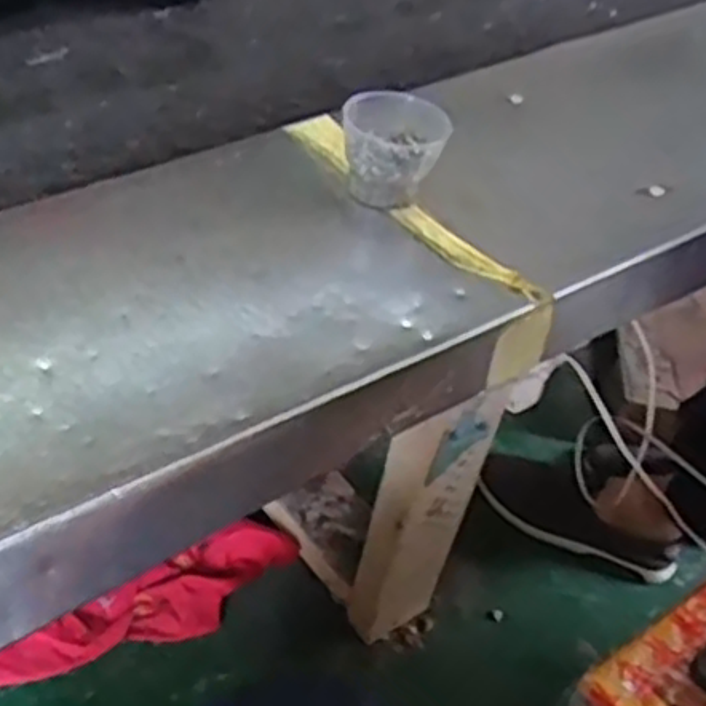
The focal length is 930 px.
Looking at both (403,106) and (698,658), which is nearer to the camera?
(403,106)

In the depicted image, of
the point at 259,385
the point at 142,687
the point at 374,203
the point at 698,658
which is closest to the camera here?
the point at 259,385

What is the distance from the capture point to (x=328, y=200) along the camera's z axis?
0.59 metres

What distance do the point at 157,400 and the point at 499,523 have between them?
932 millimetres

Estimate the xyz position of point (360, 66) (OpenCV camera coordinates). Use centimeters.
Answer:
(0.3, -24.2, 82.1)

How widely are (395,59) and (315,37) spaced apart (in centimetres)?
8.1

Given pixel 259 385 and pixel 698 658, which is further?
pixel 698 658

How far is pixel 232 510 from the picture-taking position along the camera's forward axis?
1.481 ft

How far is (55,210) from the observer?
1.764 feet

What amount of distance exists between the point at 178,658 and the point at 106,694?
96 millimetres

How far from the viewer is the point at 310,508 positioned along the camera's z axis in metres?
1.18

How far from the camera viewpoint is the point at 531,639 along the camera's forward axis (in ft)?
3.99

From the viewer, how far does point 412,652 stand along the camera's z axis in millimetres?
1175

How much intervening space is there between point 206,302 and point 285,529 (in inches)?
27.76

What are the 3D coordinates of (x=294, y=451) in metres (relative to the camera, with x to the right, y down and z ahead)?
(-0.030, 0.050, 0.466)

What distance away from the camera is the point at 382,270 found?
0.55 metres

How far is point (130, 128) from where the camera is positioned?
0.69 m

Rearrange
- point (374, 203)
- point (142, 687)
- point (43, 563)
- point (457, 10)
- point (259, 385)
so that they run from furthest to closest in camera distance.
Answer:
point (142, 687) → point (457, 10) → point (374, 203) → point (259, 385) → point (43, 563)

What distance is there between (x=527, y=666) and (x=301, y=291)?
836 mm

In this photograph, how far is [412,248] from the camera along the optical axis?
0.56 m

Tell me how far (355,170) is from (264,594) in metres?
0.71

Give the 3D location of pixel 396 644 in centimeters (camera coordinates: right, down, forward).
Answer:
(5.5, 37.1, 117.2)

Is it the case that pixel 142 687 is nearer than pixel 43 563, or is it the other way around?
pixel 43 563
